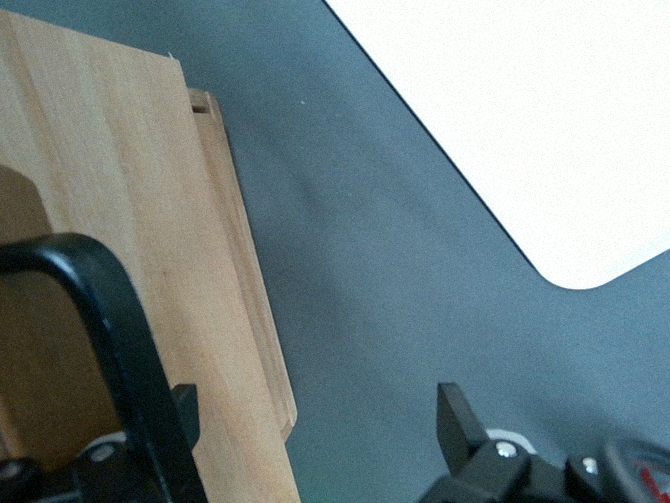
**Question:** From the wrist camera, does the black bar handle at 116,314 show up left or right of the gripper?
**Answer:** Left.

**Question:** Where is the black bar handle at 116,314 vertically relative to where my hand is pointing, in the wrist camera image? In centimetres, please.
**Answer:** Up: 4.6 cm.

